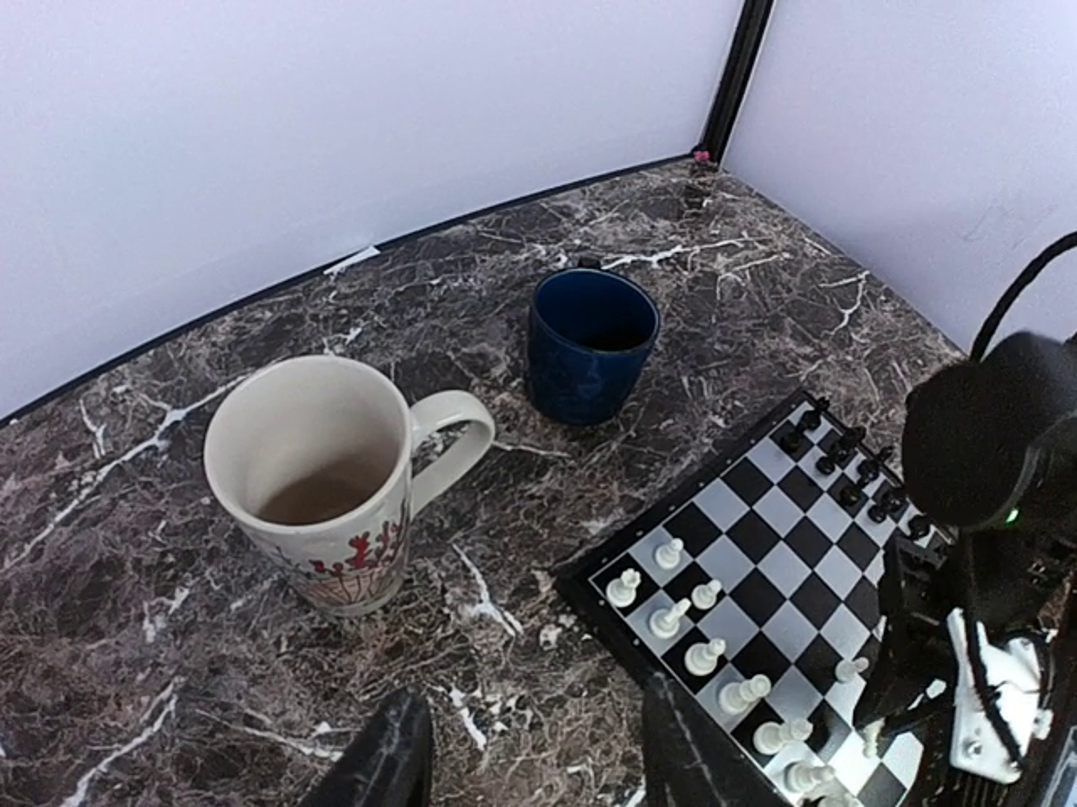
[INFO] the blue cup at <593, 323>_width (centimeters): 8.0
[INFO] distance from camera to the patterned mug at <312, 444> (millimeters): 294
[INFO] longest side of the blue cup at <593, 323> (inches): 4.5
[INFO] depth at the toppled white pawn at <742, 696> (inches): 10.7
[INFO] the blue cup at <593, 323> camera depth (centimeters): 44.1
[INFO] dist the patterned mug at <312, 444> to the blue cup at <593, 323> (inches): 9.3
